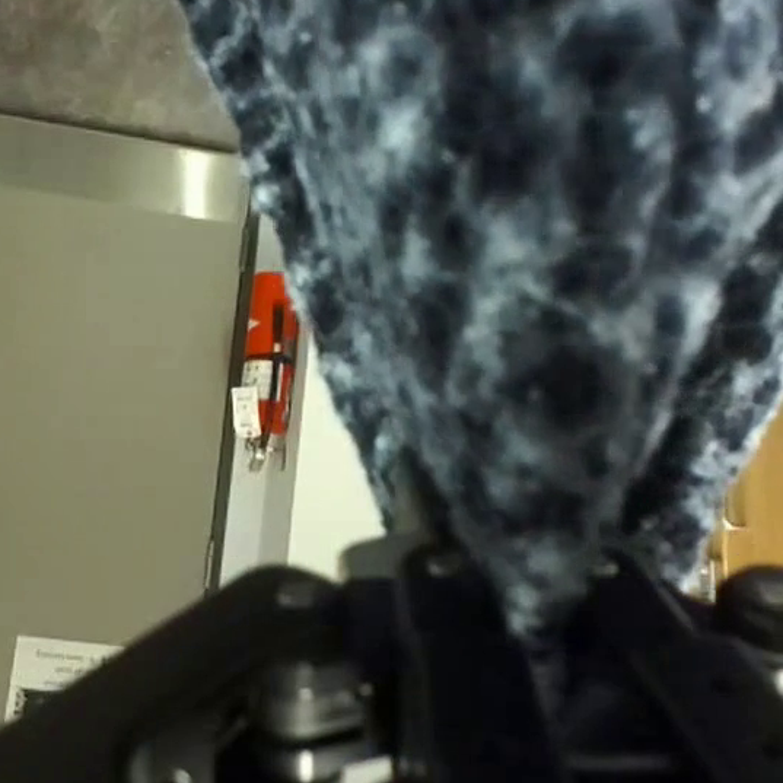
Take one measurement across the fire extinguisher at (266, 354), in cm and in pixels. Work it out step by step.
Actual size ≈ 48.4 cm
Edges: (254, 470), (275, 271)
Size in the image = √((275 - 254)² + (470 - 271)²) = 200 px
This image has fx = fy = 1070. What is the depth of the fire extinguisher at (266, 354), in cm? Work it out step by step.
Depth = focal length · actual size / size in the image = 1070 · 48.4 / 200 = 258.9 cm
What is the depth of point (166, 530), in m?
2.54
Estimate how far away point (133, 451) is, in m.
2.58
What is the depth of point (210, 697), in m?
0.10
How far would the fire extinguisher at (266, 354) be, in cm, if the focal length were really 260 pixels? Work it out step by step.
Depth = focal length · actual size / size in the image = 260 · 48.4 / 200 = 62.9 cm
